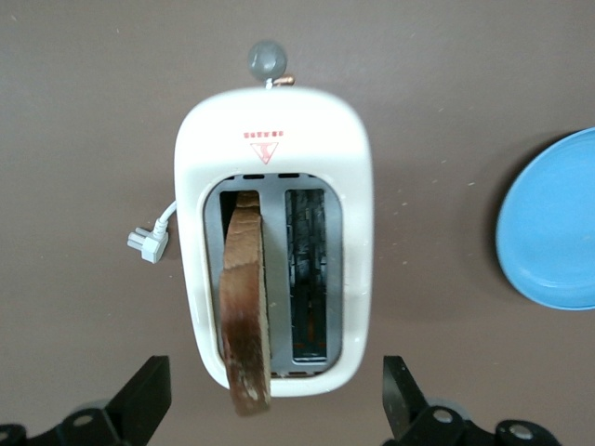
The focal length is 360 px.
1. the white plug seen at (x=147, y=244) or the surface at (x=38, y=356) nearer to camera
The white plug seen at (x=147, y=244).
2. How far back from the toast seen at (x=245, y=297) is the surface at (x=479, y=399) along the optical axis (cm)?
28.8cm.
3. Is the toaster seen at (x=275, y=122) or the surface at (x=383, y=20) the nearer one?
The toaster seen at (x=275, y=122).
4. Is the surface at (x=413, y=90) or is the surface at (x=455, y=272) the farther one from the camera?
The surface at (x=455, y=272).
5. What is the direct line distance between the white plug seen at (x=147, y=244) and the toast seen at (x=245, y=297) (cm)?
24.8cm.
